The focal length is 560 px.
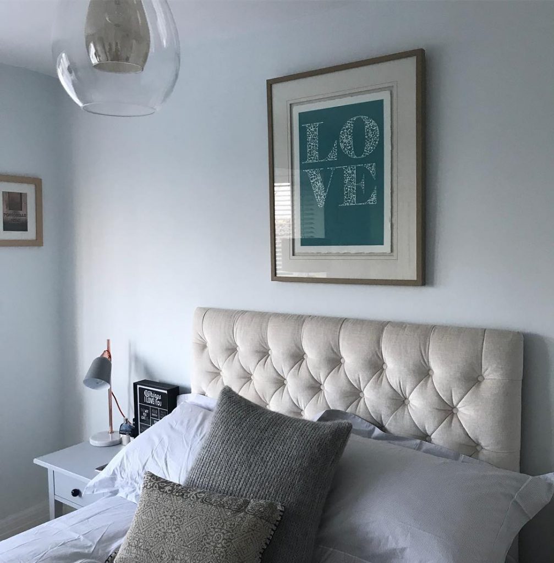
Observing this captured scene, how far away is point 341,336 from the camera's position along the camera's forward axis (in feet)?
7.03

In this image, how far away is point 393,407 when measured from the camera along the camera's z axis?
6.64 feet

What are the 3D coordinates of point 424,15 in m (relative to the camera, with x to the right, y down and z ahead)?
(0.53, -0.95, 2.01)

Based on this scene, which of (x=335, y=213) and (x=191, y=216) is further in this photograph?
(x=191, y=216)

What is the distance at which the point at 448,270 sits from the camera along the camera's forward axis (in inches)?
79.5

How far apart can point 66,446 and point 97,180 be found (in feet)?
5.12

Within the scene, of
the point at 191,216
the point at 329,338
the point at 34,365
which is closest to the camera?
the point at 329,338

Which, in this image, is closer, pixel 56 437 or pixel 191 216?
pixel 191 216

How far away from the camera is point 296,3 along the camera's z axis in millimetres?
2154

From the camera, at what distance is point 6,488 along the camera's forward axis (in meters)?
3.03

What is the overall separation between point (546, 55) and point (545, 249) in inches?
24.5

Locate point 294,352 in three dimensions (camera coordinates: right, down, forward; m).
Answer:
(0.07, 0.28, 2.25)

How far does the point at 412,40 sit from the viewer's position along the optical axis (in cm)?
204

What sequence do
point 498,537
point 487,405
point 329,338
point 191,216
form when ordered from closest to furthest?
point 498,537
point 487,405
point 329,338
point 191,216

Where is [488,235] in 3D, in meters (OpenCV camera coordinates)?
(0.73, -0.16, 1.93)

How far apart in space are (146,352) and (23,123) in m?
1.40

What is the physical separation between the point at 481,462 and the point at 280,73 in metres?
1.69

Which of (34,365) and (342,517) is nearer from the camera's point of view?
(342,517)

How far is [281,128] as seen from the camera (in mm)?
2340

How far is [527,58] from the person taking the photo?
6.03 feet

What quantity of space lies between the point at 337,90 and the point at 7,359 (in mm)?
2213

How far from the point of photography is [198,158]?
263 cm

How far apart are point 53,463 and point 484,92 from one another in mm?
2384
